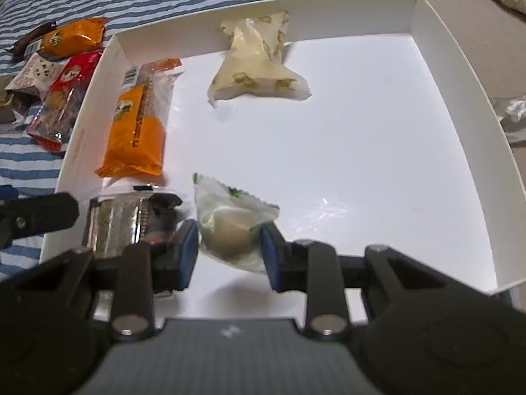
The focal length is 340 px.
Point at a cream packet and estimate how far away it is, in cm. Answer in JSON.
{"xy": [257, 61], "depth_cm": 27.4}
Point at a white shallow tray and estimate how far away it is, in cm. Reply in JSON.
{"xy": [469, 79], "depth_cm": 20.7}
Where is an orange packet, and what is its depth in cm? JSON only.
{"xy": [136, 129], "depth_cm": 26.5}
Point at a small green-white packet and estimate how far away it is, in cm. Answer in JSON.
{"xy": [230, 228], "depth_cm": 13.2}
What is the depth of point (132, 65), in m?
0.349
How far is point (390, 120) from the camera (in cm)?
25.3
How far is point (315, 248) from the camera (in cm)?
9.3
